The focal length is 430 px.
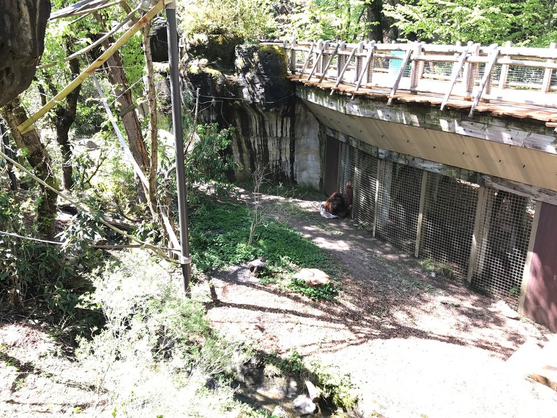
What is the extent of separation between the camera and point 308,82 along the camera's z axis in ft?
45.3

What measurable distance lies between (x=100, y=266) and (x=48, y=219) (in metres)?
1.45

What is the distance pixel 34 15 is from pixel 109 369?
15.0ft

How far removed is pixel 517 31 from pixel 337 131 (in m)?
8.57

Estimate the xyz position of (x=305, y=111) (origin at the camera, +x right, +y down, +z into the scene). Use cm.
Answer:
(104, -371, 1639)

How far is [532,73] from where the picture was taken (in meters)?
9.41

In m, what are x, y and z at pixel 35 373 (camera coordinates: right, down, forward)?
(-3.87, 2.62, 6.86)

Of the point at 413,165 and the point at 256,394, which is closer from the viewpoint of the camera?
the point at 256,394

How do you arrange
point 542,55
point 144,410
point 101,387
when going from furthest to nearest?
point 542,55, point 101,387, point 144,410

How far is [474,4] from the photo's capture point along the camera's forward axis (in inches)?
595

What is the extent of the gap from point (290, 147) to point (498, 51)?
985 centimetres

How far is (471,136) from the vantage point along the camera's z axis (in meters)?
8.64

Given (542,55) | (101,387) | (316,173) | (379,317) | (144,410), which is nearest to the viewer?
(144,410)

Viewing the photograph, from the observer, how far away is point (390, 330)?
29.3ft

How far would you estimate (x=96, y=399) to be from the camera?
553 cm

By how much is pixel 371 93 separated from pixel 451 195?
3195 mm

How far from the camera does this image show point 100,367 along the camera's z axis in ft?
18.2

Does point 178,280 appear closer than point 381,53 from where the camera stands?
Yes

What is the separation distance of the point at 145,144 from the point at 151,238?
13.0ft

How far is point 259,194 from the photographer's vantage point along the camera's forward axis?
16.3 metres

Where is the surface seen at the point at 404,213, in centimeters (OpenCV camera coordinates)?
(355, 12, 1211)

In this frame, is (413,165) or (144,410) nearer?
(144,410)

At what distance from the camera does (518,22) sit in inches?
587
